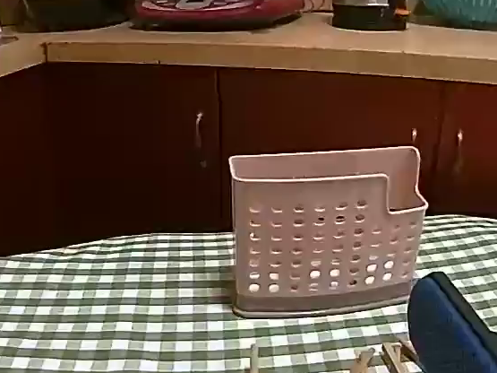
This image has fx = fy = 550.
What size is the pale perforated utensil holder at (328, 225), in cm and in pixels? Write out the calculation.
Real size ~ 15.5 cm
Edges: (325, 151), (334, 310)
Apparent size = sqrt((334 - 325)**2 + (310 - 151)**2) = 159 px
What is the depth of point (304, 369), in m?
0.430
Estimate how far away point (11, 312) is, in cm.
52.6
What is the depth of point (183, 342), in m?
0.477
